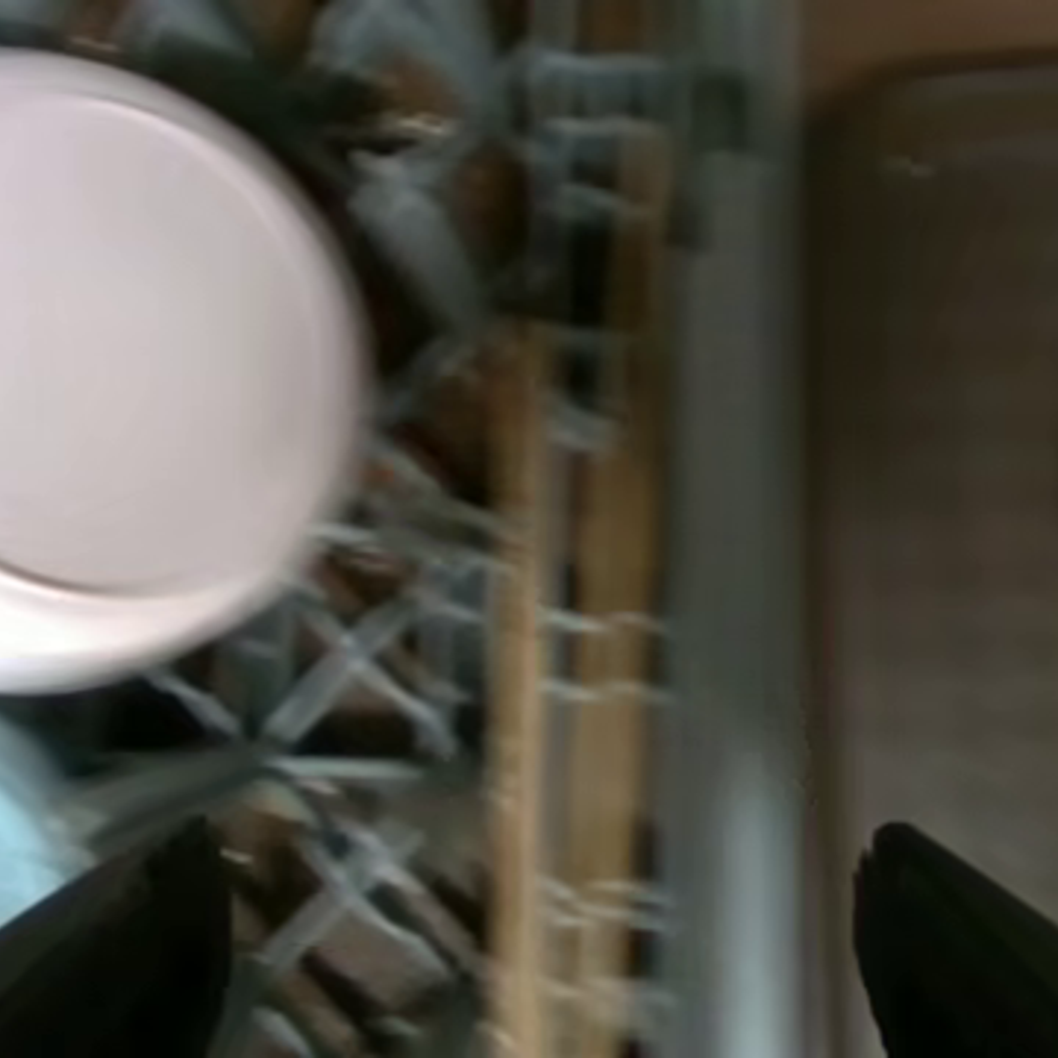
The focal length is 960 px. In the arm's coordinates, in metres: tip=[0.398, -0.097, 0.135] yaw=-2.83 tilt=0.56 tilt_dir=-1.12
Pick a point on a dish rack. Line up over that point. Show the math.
Dish rack: at (506, 809)
Going straight down, the gripper lands at: (585, 730)
Gap right in the picture ≈ -0.018 m
Gap up in the picture ≈ -0.018 m
Picture right, in the arm's axes = (cos(yaw), sin(yaw)) = (cos(-2.83), sin(-2.83)) = (-0.952, -0.307)
Picture up, in the arm's axes = (-sin(yaw), cos(yaw)) = (0.307, -0.952)
Move = gap right · picture right + gap up · picture up = -0.018 · (-0.952, -0.307) + (-0.018) · (0.307, -0.952) = (0.012, 0.023) m
New position = tip + move = (0.398, -0.097) + (0.012, 0.023) = (0.410, -0.074) m
Distance to move = √(0.012² + 0.023²) = 0.026 m
Lined up before the move (within 0.02 m)? 0.026 ≥ 0.02, so no
